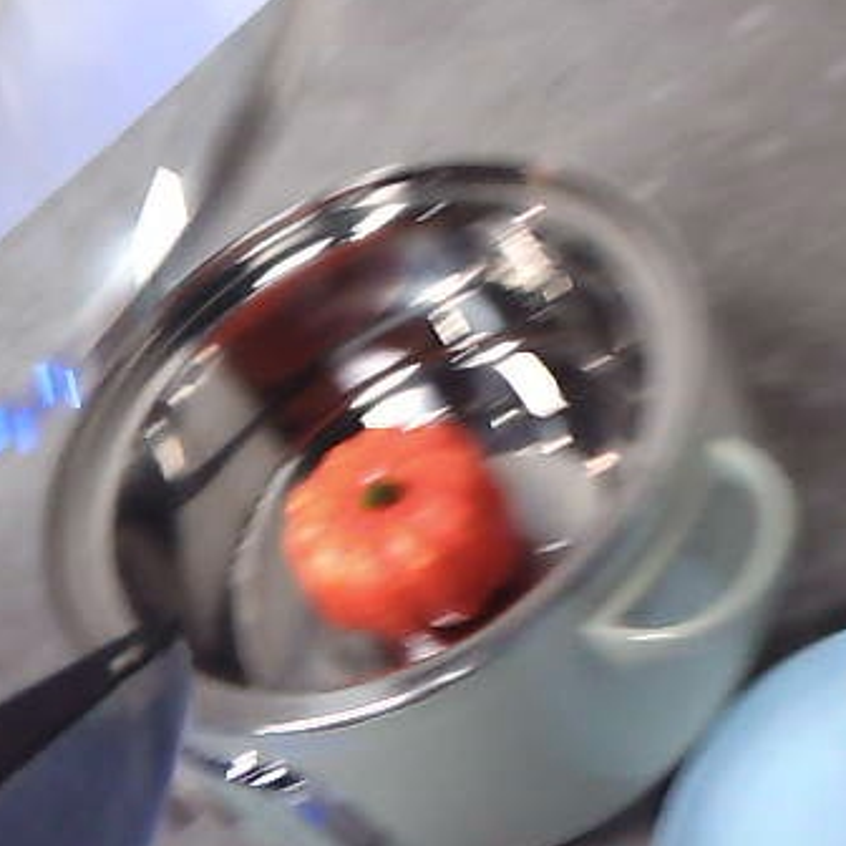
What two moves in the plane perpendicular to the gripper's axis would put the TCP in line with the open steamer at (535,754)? right: 0.3 cm and down: 13.8 cm
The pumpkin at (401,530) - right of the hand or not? no
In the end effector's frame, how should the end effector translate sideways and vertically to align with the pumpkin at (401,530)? left: 4.1 cm and down: 9.6 cm
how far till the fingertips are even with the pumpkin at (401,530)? 22.1 cm
